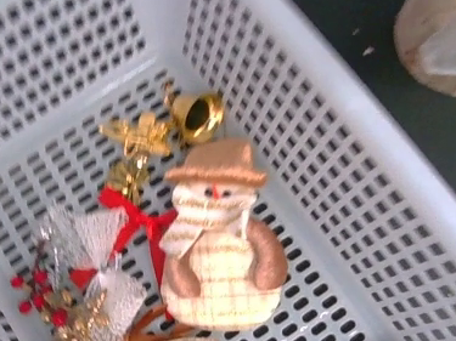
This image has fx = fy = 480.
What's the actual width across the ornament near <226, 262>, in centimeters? I'd say 7 cm.
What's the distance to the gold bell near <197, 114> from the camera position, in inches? The gold bell near <197, 114> sits about 13 in away.
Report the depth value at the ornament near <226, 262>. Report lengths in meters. 0.30 m or so.
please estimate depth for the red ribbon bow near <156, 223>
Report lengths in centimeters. I'd estimate 32 cm.
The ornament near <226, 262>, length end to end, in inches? About 5 in, I think.
